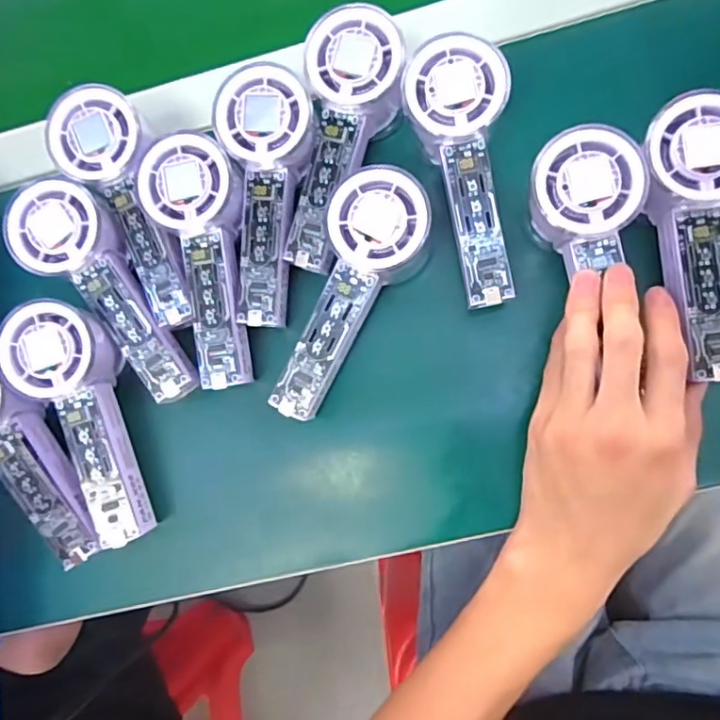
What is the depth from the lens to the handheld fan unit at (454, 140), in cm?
32.8
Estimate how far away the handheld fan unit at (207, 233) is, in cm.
34.8
